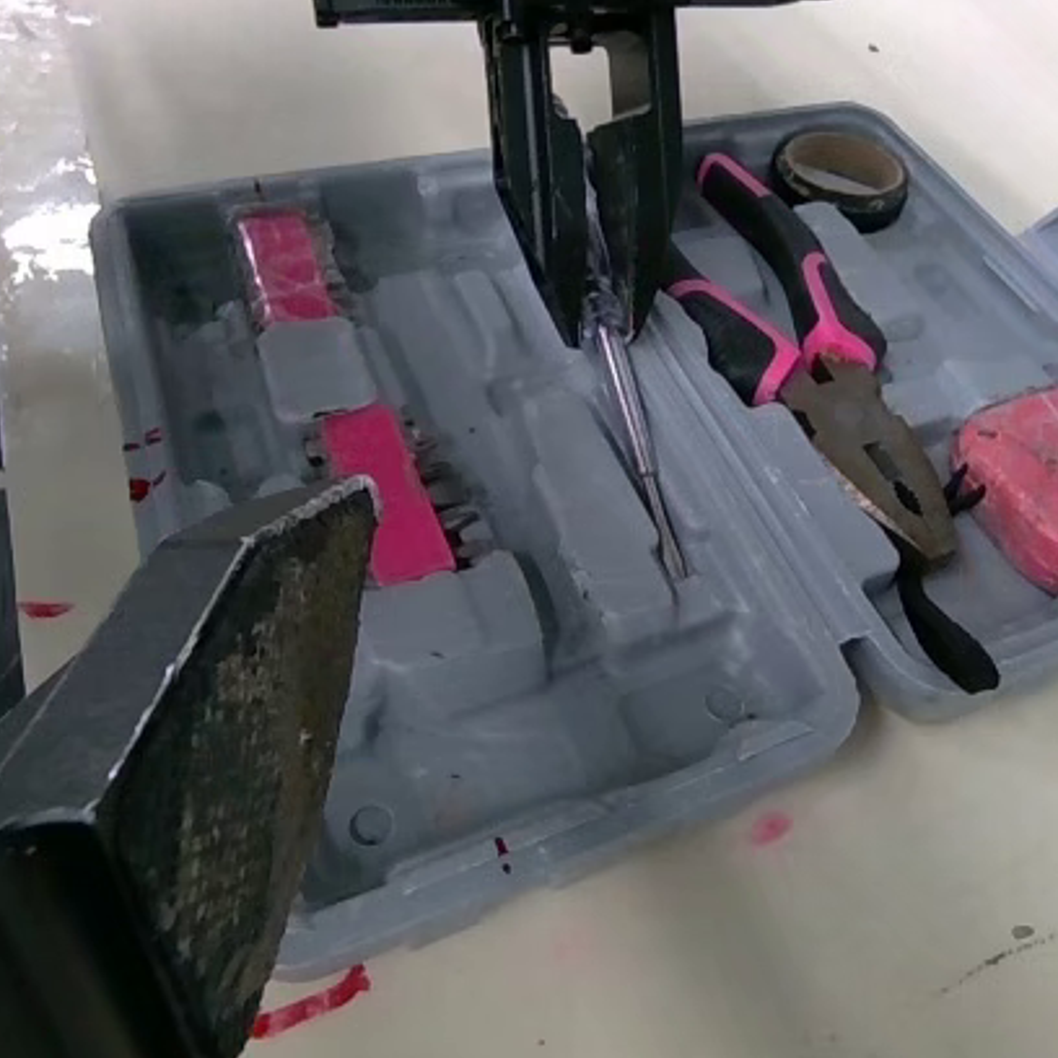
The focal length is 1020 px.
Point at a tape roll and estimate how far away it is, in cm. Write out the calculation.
Position in the image: (846, 167)
Endpoints: (778, 147), (905, 199)
Size in pixels = √((905 − 778)² + (199 − 147)²) = 137 px
True size ≈ 4.3 cm
Distance = focal length × true size / size in pixels = 1020 × 4.3 / 137 = 32.0 cm
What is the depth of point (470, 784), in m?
0.185
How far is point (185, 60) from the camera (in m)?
0.360
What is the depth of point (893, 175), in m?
0.322
